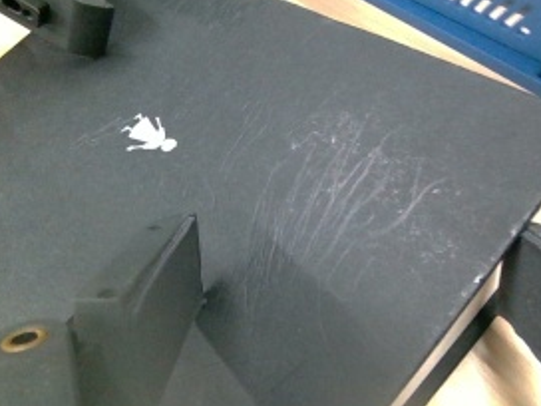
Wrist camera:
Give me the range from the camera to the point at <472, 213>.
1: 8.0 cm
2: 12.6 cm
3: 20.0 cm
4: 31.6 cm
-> 1
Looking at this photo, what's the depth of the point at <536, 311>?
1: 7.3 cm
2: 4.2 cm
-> 1
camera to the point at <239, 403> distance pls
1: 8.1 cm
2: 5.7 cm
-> 1
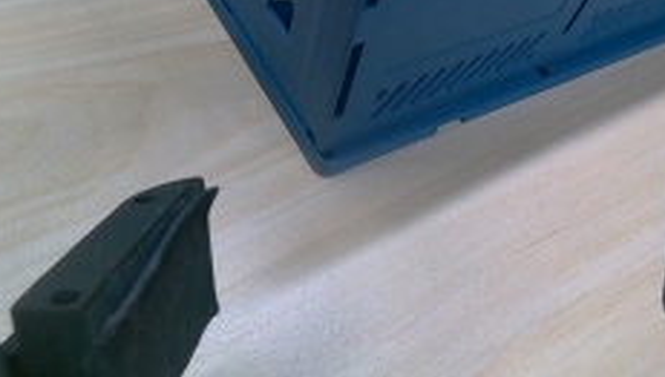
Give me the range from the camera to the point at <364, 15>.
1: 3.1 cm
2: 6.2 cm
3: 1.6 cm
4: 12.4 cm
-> 4
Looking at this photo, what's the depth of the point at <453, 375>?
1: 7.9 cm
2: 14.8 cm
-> 2
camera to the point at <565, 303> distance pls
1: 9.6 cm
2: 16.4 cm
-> 2
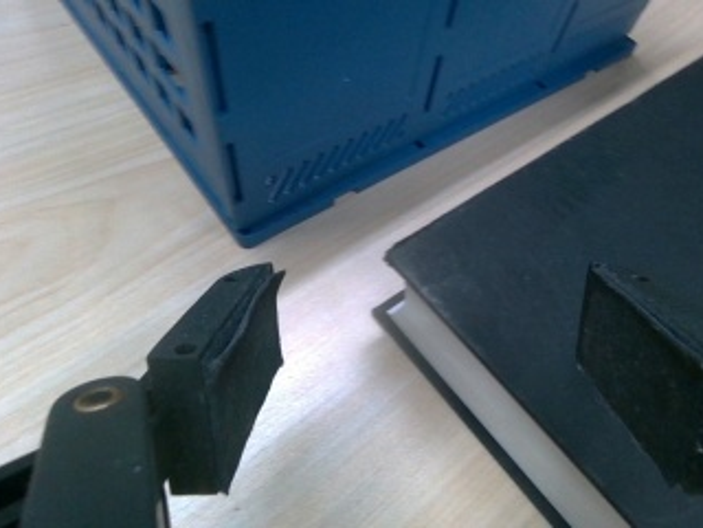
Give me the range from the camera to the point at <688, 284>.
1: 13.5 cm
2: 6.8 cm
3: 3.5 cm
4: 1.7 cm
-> 1
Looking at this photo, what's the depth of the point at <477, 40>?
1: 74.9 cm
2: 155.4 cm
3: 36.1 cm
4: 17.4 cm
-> 4
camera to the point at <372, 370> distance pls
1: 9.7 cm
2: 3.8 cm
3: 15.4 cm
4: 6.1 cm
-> 3
